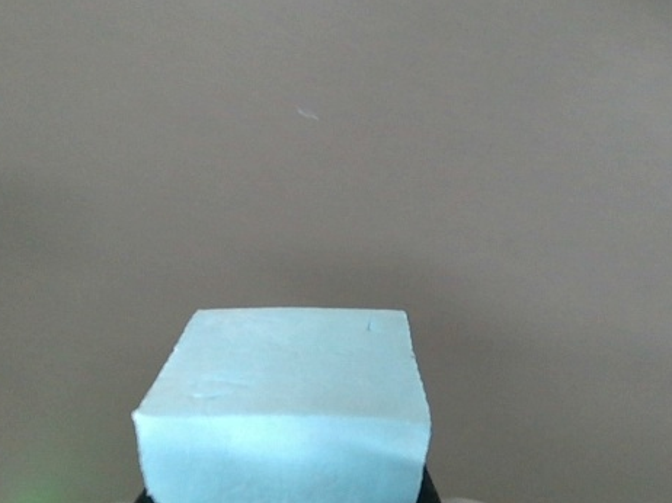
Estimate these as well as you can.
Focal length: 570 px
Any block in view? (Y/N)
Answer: Y
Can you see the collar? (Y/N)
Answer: N
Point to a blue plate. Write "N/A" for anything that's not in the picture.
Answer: N/A
